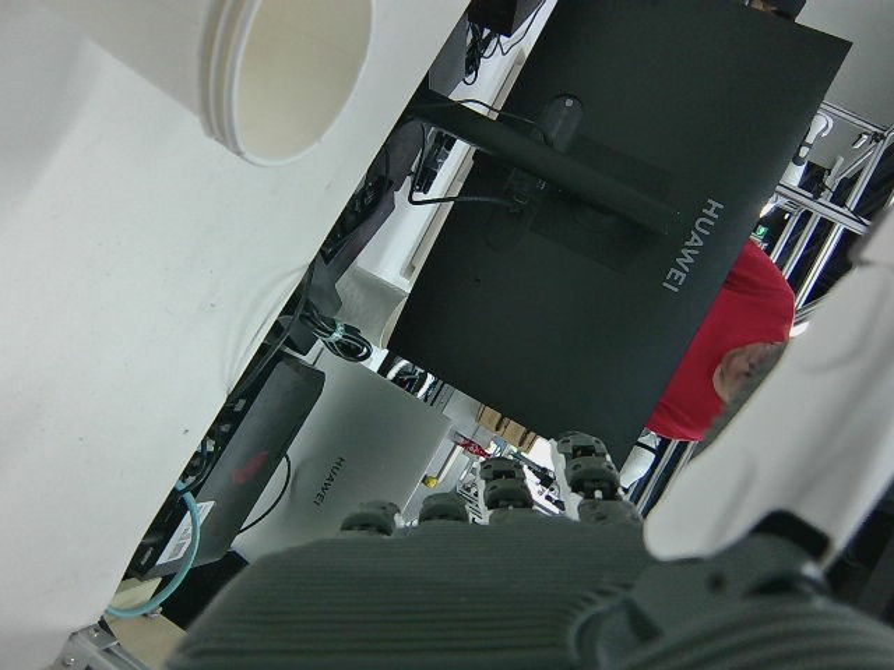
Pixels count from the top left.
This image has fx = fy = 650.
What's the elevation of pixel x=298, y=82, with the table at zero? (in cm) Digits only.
10.0
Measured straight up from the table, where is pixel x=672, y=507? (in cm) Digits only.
26.3
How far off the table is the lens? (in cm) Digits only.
24.4
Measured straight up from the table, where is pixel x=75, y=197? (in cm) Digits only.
0.0
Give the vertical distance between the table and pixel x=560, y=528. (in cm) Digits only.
25.3
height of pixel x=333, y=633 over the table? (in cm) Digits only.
23.4
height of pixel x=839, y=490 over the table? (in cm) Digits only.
27.5
